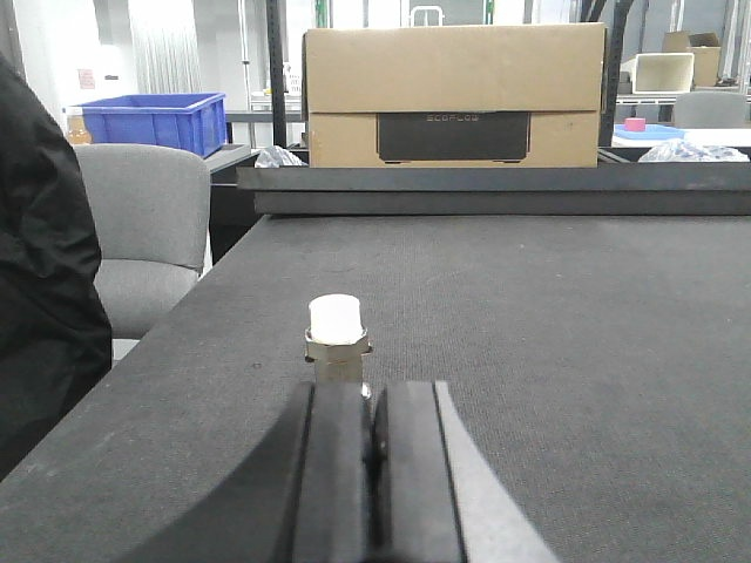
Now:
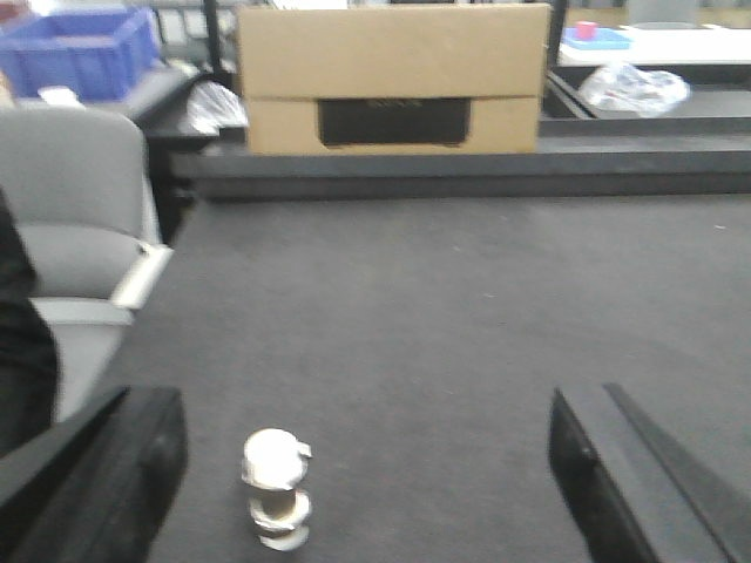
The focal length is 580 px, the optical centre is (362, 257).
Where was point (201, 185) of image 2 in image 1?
[261, 199]
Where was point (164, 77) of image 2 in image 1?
[232, 152]
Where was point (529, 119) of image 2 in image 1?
[590, 135]
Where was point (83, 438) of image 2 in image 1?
on the gripper
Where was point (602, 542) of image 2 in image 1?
on the gripper
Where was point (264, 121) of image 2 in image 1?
[325, 137]
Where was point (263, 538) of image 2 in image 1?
hidden
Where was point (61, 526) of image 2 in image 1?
on the gripper
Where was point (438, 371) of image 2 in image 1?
[509, 324]
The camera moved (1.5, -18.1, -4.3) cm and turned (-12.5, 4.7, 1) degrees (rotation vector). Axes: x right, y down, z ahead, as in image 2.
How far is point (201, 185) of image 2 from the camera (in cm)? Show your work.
Same point in image 1: (261, 199)
Lens distortion: small
Corrected for the turn = (261, 199) rotated by (12.5, -4.7, -1) degrees = (203, 66)
Parallax in y = 66 - 185 = -119 px
Pixels from centre = 66 - 257 = -191 px
Depth = (focal length * move down - pixels from centre * move ahead) / parallax = (580 * (-18.1) - (-191) * (-4.3)) / (-119) = (-10498 - 821.3) / (-119) = -11319.3 / (-119) = 95.1 cm
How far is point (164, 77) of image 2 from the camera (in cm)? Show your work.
Same point in image 1: (232, 152)
Lens distortion: small
Corrected for the turn = (232, 152) rotated by (12.5, -4.7, -1) degrees = (167, 12)
Parallax in y = 12 - 77 = -65 px
Pixels from centre = 12 - 257 = -245 px
Depth = (focal length * move down - pixels from centre * move ahead) / parallax = (580 * (-18.1) - (-245) * (-4.3)) / (-65) = (-10498 - 1053.5) / (-65) = -11551.5 / (-65) = 177.7 cm
